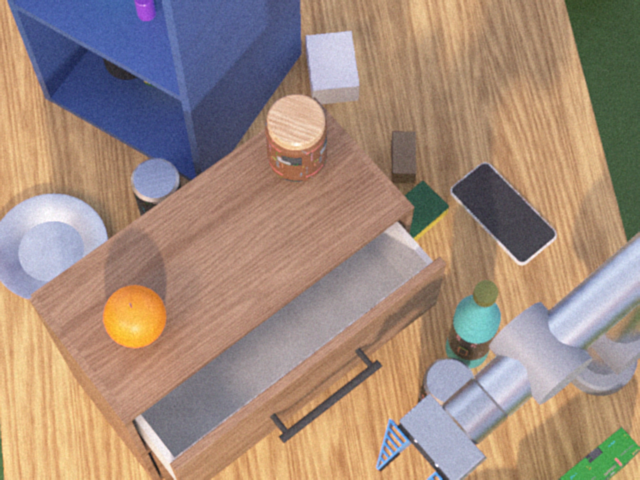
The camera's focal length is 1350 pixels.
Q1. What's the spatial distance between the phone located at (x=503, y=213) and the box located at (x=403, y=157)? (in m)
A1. I'd say 0.17 m.

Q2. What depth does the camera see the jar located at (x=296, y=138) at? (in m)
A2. The depth is 1.53 m.

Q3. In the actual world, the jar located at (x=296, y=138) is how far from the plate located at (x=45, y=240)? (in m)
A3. Straight line: 0.56 m.

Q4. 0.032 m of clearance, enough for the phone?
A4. No.

